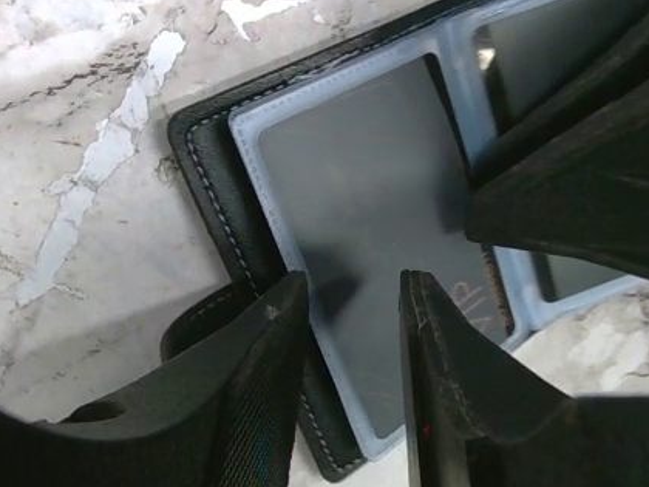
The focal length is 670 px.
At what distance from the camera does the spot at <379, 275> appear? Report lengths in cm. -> 17.1 cm
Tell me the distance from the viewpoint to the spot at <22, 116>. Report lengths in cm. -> 13.4 cm
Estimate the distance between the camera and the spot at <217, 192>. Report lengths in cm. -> 15.0 cm
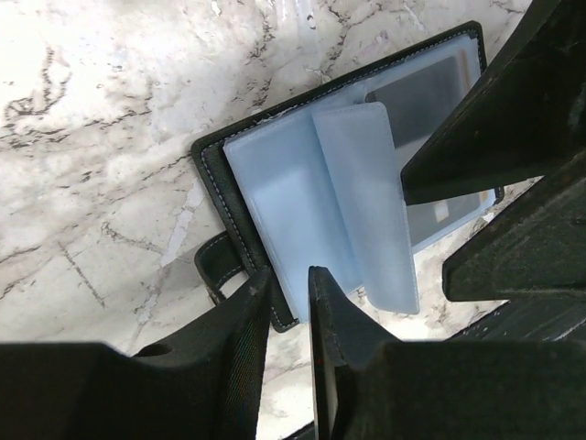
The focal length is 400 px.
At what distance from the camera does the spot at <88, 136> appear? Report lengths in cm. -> 14.7 cm
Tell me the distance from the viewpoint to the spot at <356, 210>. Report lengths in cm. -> 17.0 cm
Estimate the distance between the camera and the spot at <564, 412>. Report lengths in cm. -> 2.9 cm
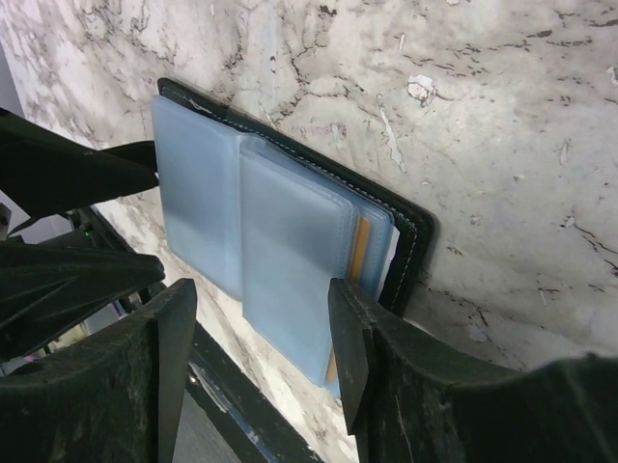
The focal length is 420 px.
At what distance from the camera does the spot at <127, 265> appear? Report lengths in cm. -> 17.8 cm
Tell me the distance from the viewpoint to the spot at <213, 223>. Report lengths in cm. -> 20.2 cm
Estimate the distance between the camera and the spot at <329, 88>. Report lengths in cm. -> 13.5 cm
